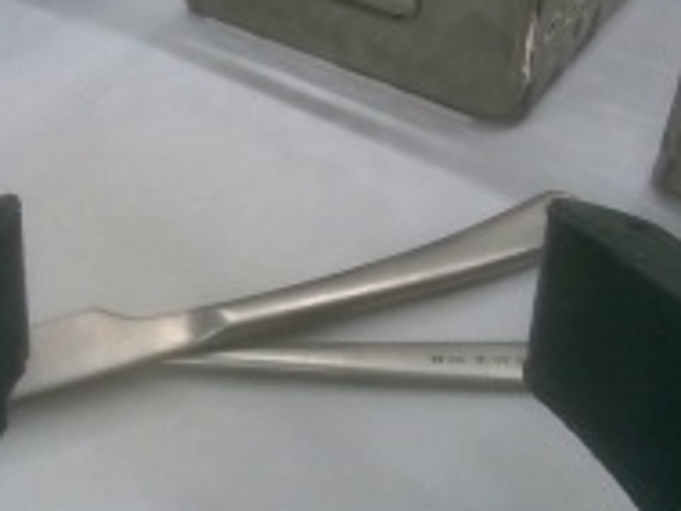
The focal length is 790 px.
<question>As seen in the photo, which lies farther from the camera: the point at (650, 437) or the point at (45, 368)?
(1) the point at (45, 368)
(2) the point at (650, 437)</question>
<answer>(1)</answer>
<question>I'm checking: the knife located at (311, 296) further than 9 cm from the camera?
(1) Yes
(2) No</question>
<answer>(1)</answer>
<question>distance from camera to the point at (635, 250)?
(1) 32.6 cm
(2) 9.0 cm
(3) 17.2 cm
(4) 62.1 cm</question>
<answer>(2)</answer>
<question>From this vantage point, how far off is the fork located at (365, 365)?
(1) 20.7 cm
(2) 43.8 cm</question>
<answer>(1)</answer>
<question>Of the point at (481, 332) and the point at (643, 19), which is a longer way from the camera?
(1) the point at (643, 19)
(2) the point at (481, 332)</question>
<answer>(1)</answer>
